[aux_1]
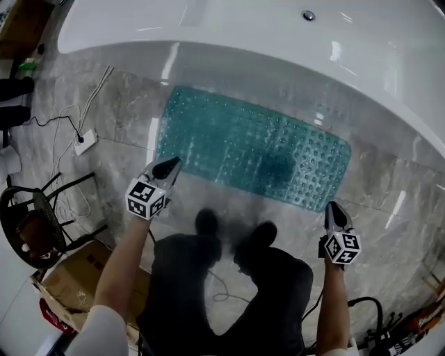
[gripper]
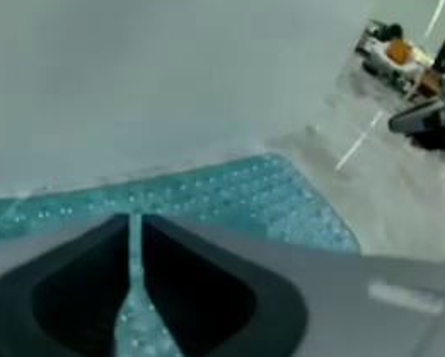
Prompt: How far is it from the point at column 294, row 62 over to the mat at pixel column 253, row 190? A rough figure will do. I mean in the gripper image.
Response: About 330 mm.

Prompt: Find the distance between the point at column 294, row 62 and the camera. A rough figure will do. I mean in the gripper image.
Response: About 638 mm.

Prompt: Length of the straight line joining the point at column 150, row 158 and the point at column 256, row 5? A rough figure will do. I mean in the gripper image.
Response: About 358 mm.

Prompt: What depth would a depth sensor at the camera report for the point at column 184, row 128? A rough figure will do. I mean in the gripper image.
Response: About 529 mm.

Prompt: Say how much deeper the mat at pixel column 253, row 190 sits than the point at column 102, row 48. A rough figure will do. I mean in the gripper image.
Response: About 366 mm.

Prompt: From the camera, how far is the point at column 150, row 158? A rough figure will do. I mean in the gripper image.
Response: About 525 mm.

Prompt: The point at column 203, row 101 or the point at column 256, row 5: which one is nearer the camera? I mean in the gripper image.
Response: The point at column 256, row 5.

